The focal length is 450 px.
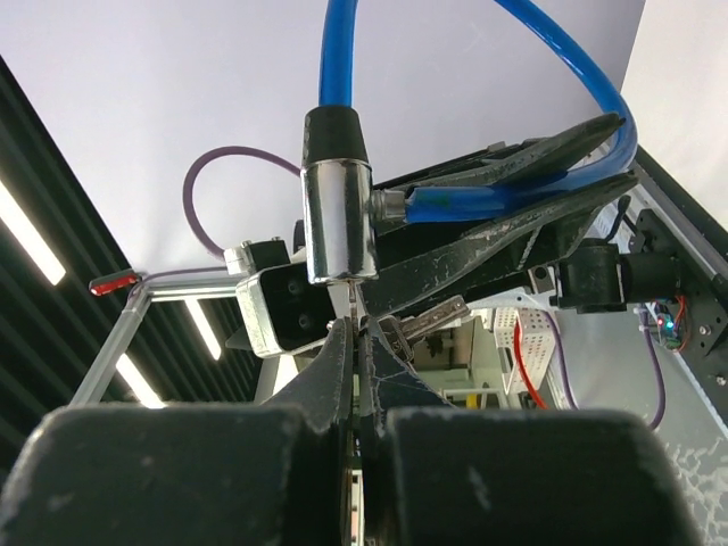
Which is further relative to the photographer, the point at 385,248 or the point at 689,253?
the point at 689,253

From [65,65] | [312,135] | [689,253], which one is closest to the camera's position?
[312,135]

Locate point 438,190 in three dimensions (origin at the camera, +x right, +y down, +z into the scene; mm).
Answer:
(25, -28, 151)

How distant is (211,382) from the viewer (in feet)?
12.11

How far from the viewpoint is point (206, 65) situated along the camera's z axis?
69.7 centimetres

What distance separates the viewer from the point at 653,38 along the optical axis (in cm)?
54.8

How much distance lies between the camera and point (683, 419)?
53.5 cm

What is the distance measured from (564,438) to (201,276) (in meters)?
1.04

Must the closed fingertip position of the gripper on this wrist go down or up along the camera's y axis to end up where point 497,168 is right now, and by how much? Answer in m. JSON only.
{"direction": "up", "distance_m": 0.055}

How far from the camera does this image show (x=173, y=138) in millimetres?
787

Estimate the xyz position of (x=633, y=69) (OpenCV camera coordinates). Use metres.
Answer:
(0.367, -0.279, 0.600)

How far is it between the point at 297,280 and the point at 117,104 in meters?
0.72

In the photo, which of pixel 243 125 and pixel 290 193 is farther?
pixel 290 193

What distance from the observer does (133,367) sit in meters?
2.94

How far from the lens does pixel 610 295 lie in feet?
1.61

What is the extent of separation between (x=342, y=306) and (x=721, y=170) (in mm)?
457

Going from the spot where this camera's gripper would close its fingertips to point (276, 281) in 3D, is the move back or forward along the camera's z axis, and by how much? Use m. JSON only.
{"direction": "forward", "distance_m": 0.064}

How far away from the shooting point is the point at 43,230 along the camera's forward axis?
2.30 metres

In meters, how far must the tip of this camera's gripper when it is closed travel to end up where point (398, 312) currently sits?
0.07

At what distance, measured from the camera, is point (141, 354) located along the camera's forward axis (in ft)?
9.85

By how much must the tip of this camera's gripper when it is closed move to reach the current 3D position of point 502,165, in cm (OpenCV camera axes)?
(5.2, -5.6, 1.0)

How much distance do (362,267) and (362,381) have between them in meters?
0.05

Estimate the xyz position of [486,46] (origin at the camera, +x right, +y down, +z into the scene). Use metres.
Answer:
(0.182, -0.339, 0.654)

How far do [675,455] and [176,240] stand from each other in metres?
0.94

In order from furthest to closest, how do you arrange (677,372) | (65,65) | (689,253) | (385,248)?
(65,65)
(677,372)
(689,253)
(385,248)

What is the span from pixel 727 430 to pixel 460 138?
0.54 m

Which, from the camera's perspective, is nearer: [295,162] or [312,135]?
[312,135]
